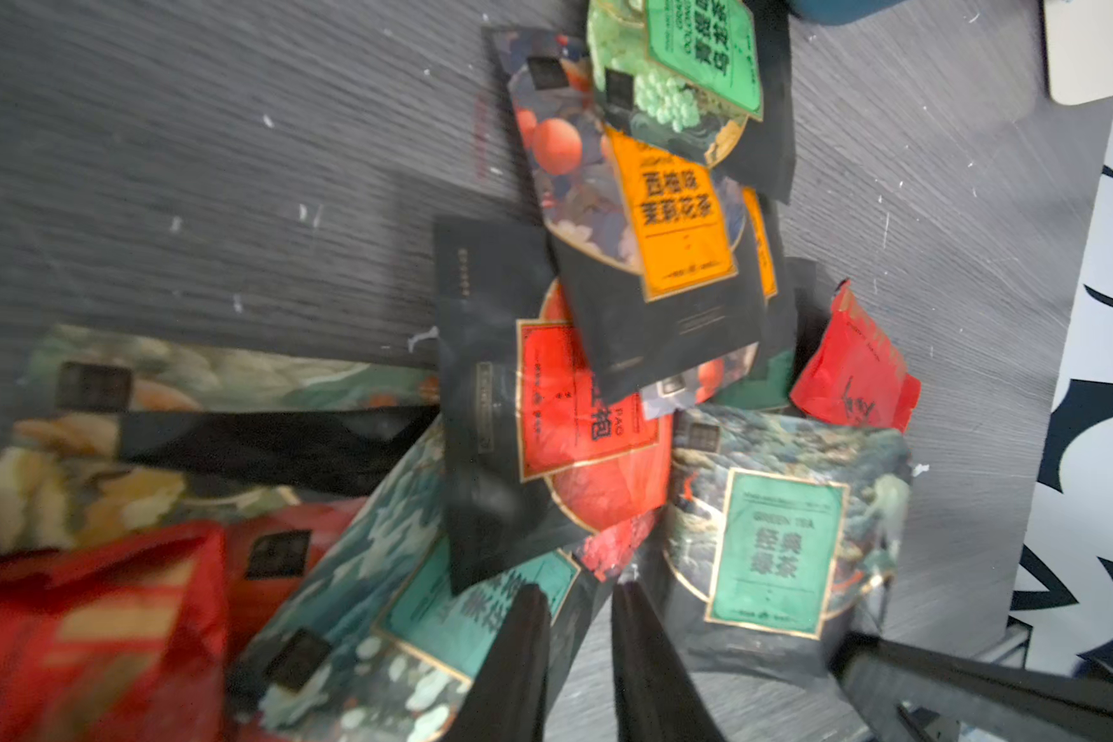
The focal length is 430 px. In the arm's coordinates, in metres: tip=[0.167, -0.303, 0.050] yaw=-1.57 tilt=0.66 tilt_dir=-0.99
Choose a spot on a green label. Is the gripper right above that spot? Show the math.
Green label: pixel (785, 515)
Where the gripper would land: (530, 570)
Gap right in the image ≈ 0.074 m
Gap up in the image ≈ 0.005 m
Image right, in the arm's axes = (cos(yaw), sin(yaw)) = (cos(-1.57), sin(-1.57)) = (0.001, -1.000)
Image up, in the arm's axes = (-sin(yaw), cos(yaw)) = (1.000, 0.001)
Move = gap right × image right + gap up × image up = 0.074 × (0.001, -1.000) + 0.005 × (1.000, 0.001) = (0.005, -0.074) m
New position = tip + move = (0.167, -0.303) + (0.005, -0.074) = (0.172, -0.377) m
Length of the move = √(0.005² + (-0.074)²) = 0.074 m
Lined up (within 0.02 m)? 0.074 ≥ 0.02, so no
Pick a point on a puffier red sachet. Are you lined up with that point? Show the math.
Puffier red sachet: pixel (857, 388)
Where the gripper would land: (530, 570)
Gap right in the image ≈ 0.168 m
Gap up in the image ≈ 0.030 m
Image right, in the arm's axes = (cos(yaw), sin(yaw)) = (cos(-1.57), sin(-1.57)) = (0.001, -1.000)
Image up, in the arm's axes = (-sin(yaw), cos(yaw)) = (1.000, 0.001)
Move = gap right × image right + gap up × image up = 0.168 × (0.001, -1.000) + 0.030 × (1.000, 0.001) = (0.030, -0.168) m
New position = tip + move = (0.167, -0.303) + (0.030, -0.168) = (0.197, -0.471) m
Length of the move = √(0.030² + (-0.168)²) = 0.171 m
Lined up (within 0.02 m)? 0.171 ≥ 0.02, so no
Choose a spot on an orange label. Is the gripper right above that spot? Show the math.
Orange label: pixel (670, 197)
Where the gripper would land: (530, 570)
Gap right in the image ≈ 0.042 m
Gap up in the image ≈ 0.092 m
Image right, in the arm's axes = (cos(yaw), sin(yaw)) = (cos(-1.57), sin(-1.57)) = (0.001, -1.000)
Image up, in the arm's axes = (-sin(yaw), cos(yaw)) = (1.000, 0.001)
Move = gap right × image right + gap up × image up = 0.042 × (0.001, -1.000) + 0.092 × (1.000, 0.001) = (0.092, -0.042) m
New position = tip + move = (0.167, -0.303) + (0.092, -0.042) = (0.259, -0.345) m
Length of the move = √(0.092² + (-0.042)²) = 0.101 m
Lined up (within 0.02 m)? 0.101 ≥ 0.02, so no
